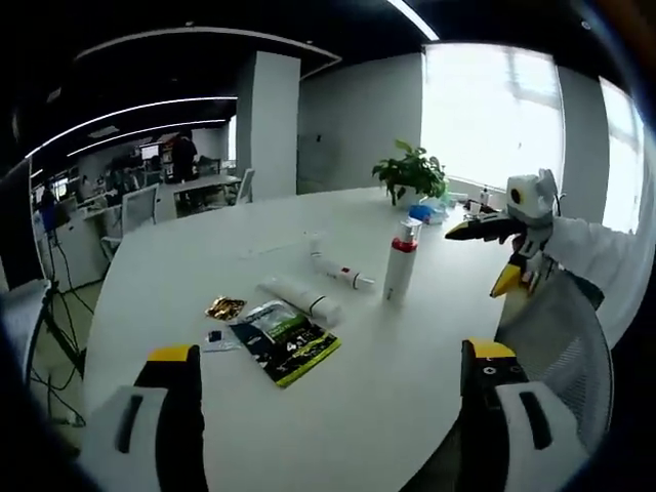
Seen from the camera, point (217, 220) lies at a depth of 84 cm.
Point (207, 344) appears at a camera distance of 28 cm.
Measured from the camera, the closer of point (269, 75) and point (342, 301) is point (342, 301).
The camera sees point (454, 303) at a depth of 39 cm.
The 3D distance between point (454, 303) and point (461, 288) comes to 7 cm.
